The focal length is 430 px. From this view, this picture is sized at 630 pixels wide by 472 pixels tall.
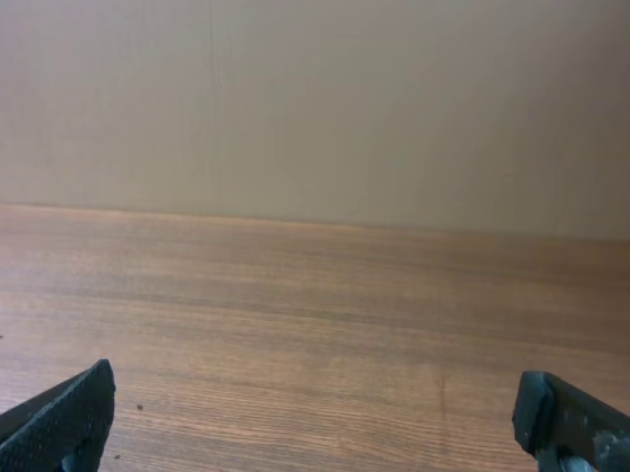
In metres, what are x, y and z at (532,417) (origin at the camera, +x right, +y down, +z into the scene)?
(0.047, 0.040, 0.091)

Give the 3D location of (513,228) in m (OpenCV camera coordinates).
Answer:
(0.287, -0.010, 0.609)

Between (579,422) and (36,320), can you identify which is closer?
(579,422)

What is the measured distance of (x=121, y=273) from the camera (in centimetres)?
50.3

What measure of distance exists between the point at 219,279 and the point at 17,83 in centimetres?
43.7

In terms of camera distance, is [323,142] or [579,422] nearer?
[579,422]

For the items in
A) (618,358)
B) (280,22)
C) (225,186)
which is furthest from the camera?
(225,186)

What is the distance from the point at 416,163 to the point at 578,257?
24.2 centimetres

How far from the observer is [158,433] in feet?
1.00

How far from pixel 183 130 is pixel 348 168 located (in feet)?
0.80

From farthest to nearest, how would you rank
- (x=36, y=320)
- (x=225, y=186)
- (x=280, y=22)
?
(x=225, y=186)
(x=280, y=22)
(x=36, y=320)

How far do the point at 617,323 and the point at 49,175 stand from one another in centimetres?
78.8

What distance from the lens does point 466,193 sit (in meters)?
0.60

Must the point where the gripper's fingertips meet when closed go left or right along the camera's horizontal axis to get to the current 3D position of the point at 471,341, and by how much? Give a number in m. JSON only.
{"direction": "right", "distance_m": 0.146}

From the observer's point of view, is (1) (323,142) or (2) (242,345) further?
(1) (323,142)

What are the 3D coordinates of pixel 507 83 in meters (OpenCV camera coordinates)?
(0.242, -0.192, 0.528)

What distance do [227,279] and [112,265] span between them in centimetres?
14.9

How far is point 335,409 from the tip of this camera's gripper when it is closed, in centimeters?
24.9

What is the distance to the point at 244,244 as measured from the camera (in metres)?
0.57

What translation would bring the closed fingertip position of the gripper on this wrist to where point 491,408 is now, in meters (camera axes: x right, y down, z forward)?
(0.135, 0.099, 0.230)

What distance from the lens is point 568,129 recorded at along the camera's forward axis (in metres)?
0.54

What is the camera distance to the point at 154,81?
58.7 cm

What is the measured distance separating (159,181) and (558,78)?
56.6 centimetres

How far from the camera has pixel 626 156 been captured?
21.48 inches

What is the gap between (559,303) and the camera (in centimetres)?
45.1

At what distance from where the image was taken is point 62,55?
1.933ft

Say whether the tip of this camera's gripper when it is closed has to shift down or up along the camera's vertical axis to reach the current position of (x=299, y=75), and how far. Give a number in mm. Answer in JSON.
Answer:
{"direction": "up", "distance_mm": 246}
